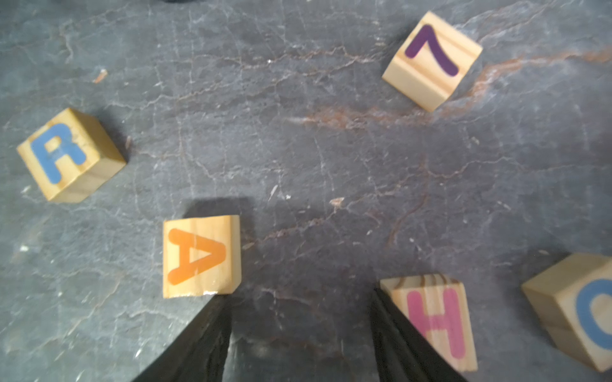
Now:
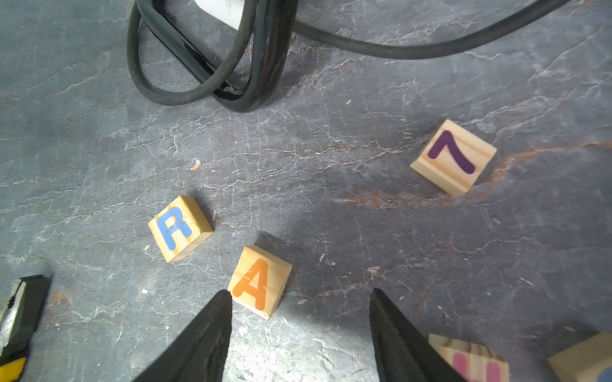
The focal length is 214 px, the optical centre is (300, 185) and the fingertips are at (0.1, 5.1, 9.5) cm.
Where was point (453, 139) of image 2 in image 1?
[435, 35]
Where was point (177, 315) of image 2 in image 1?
[75, 276]
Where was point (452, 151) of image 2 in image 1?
[433, 49]
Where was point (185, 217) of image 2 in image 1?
[77, 137]
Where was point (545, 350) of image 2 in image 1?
[519, 277]
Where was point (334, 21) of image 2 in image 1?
out of view
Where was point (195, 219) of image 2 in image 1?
[92, 140]
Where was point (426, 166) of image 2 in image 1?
[402, 68]
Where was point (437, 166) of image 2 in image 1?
[415, 66]
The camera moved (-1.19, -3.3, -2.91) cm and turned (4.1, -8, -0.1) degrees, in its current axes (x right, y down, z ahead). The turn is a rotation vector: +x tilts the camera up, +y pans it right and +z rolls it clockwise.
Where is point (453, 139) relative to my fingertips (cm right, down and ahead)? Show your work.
Match in image 1: (435, 35)
Lens distortion: small
Corrected for the turn = (435, 35) rotated by (-4.1, 8, 0.1) degrees = (473, 43)
Shift in y = 43 − 139 = -96 px
Pixels from centre = 43 − 185 = -142 px
Depth = (focal length × move down − pixels from centre × move ahead) ÷ shift = (214 × (-3.3) − (-142) × (-2.91)) ÷ (-96) = (-706.2 − 413.22) ÷ (-96) = -1119.42 ÷ (-96) = 11.7 cm
Right of the camera ≈ 8.4 cm
Down from the camera ≈ -2.3 cm
From the fingertips = (right, down, depth) − fingertips = (8.4, -2.3, 11.7) − (0.1, 5.1, 9.5) = (8.3, -7.4, 2.2) cm
Is that point where the fingertips would close? no
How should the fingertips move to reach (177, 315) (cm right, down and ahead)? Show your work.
Match in image 1: (75, 276)
Lens distortion: small
Corrected for the turn = (75, 276) rotated by (-4.1, 8, 0.1) degrees = (125, 282)
Shift in x = 125 − 177 = -52 px
Pixels from centre = 125 − 300 = -175 px
Depth = (focal length × move right − pixels from centre × move ahead) ÷ shift = (214 × (-1.19) − (-175) × (-2.91)) ÷ (-52) = (-254.66 − 509.25) ÷ (-52) = -763.91 ÷ (-52) = 14.7 cm
Right of the camera ≈ -8.5 cm
Down from the camera ≈ 8.3 cm
From the fingertips = (right, down, depth) − fingertips = (-8.5, 8.3, 14.7) − (0.1, 5.1, 9.5) = (-8.6, 3.2, 5.2) cm
Is that point where the fingertips would close? no
